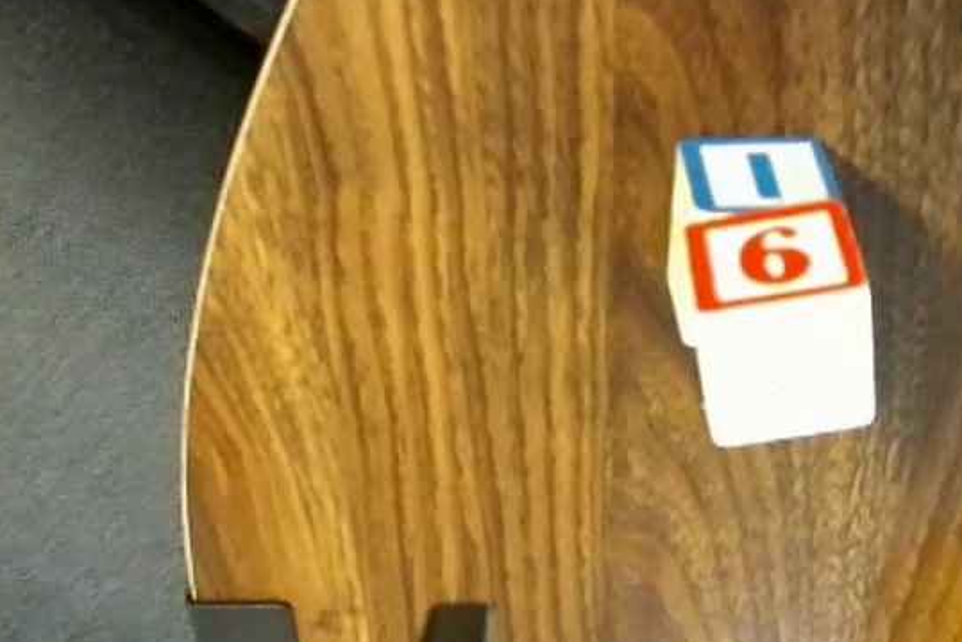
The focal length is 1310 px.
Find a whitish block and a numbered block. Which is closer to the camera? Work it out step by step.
Whitish block: pixel (739, 176), depth ≈ 25.3 cm
Numbered block: pixel (778, 288), depth ≈ 22.7 cm
Depths: 22.7 < 25.3
Closer to the camera: numbered block
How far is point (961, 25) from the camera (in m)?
0.25
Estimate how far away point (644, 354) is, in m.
0.30
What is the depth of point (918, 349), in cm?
30.4
